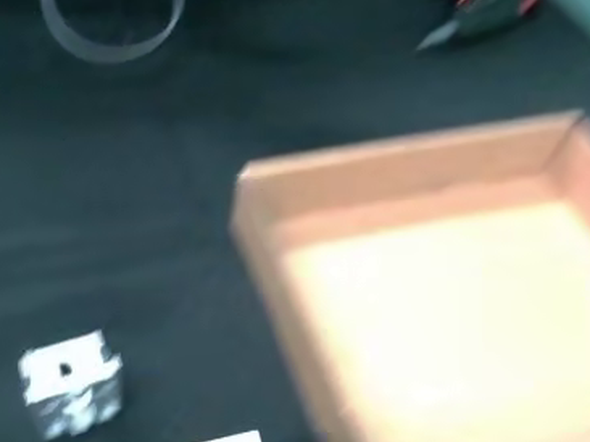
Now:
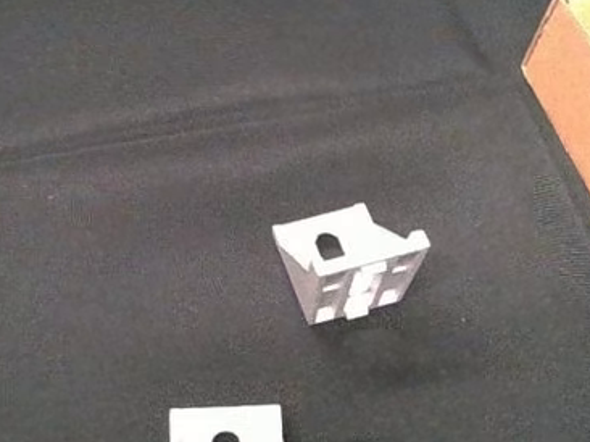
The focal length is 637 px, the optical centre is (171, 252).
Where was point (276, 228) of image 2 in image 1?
[24, 355]
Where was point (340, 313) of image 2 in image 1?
[67, 428]
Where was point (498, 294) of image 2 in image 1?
[198, 403]
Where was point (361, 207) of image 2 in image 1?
[94, 335]
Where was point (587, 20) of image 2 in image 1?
[267, 186]
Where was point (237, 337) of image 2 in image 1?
out of view
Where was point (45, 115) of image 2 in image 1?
out of view
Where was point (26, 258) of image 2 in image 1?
out of view
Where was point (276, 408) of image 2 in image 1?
out of view
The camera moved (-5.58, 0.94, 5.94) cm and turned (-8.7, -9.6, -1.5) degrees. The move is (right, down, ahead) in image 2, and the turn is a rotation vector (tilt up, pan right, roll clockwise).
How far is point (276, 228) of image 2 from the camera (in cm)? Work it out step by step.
Match in image 1: (24, 355)
Lens distortion: small
Without the rotation = (24, 355) rotated by (8.7, 9.6, 1.5) degrees = (133, 254)
Parallax in x = 133 - 276 = -143 px
Pixels from centre = 133 - 171 = -38 px
Depth = (focal length * move right - pixels from centre * move ahead) / parallax = (637 * (-5.58) - (-38) * 5.94) / (-143) = (-3554.46 - (-225.72)) / (-143) = -3328.74 / (-143) = 23.3 cm
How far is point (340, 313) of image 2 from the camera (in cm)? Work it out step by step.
Match in image 1: (67, 428)
Lens distortion: small
Without the rotation = (67, 428) rotated by (8.7, 9.6, 1.5) degrees = (173, 324)
Parallax in x = 173 - 340 = -167 px
Pixels from centre = 173 - 171 = 2 px
Depth = (focal length * move right - pixels from centre * move ahead) / parallax = (637 * (-5.58) - 2 * 5.94) / (-167) = (-3554.46 - 11.88) / (-167) = -3566.34 / (-167) = 21.4 cm
